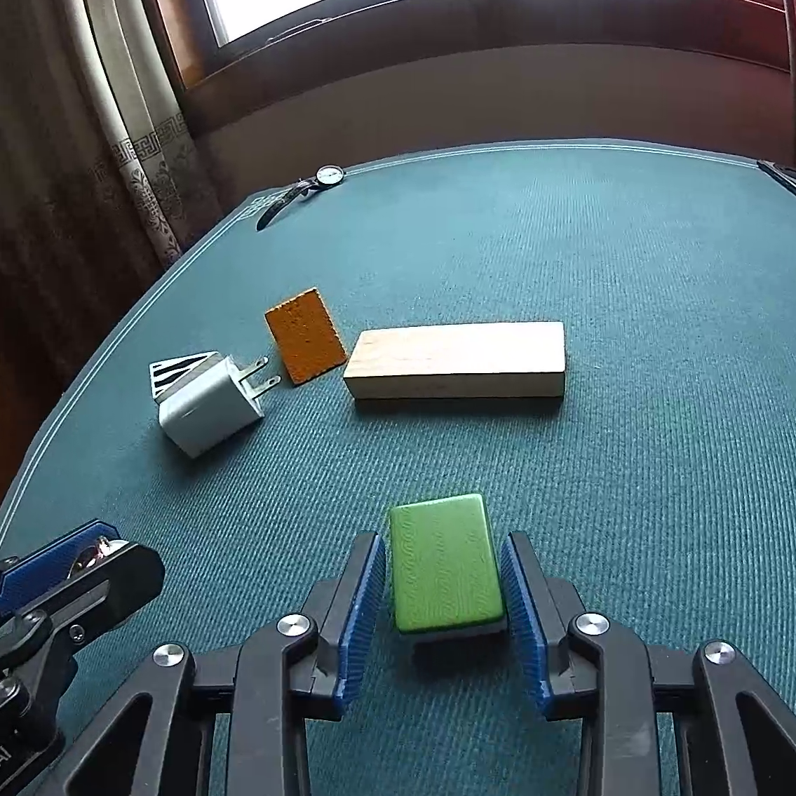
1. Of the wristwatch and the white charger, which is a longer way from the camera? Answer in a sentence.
Checking the wristwatch against the white charger, the farther from the camera turns out to be the wristwatch.
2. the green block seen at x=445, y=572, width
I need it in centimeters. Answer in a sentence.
The span of the green block seen at x=445, y=572 from edge to edge is 3.0 cm.
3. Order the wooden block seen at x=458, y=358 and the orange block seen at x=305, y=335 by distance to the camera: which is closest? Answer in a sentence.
Of the wooden block seen at x=458, y=358 and the orange block seen at x=305, y=335, the shallower in depth is the wooden block.
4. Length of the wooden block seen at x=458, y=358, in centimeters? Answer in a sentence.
Tip to tip, the wooden block seen at x=458, y=358 measures about 9.0 cm.
